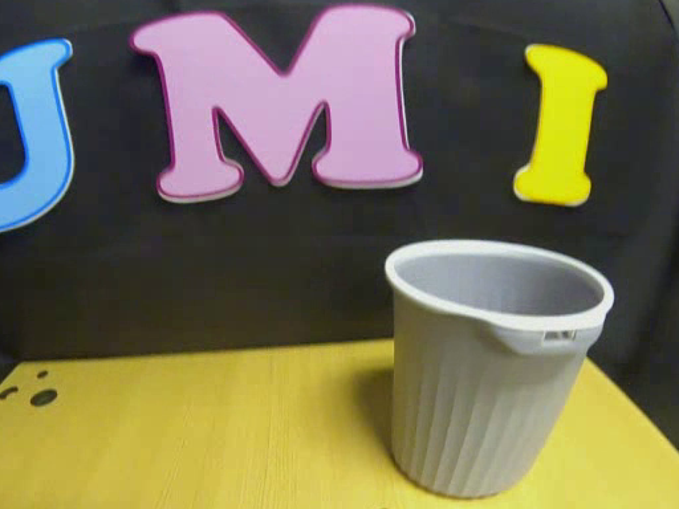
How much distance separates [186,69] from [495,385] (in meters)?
0.508

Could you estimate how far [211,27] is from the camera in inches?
17.26

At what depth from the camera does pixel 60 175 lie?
480 mm

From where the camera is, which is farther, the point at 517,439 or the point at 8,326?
the point at 8,326

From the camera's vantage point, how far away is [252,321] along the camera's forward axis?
2.153ft

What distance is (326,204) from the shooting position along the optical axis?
0.588m

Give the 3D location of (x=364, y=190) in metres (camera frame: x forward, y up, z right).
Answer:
(0.588, 0.102, 0.036)

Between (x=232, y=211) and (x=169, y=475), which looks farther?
(x=232, y=211)

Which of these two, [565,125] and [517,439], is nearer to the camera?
[517,439]

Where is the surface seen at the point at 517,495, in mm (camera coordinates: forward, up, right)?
(385, -290, 225)

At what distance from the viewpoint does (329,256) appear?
0.629 m

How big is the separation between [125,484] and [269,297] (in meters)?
0.375

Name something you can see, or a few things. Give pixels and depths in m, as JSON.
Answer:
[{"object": "bin", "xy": [492, 365], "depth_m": 0.312}]

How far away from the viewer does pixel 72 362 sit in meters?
0.701

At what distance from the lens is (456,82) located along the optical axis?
537mm

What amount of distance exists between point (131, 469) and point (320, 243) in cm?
44.2

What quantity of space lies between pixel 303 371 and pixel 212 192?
0.356 m

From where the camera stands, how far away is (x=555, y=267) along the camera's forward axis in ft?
1.472
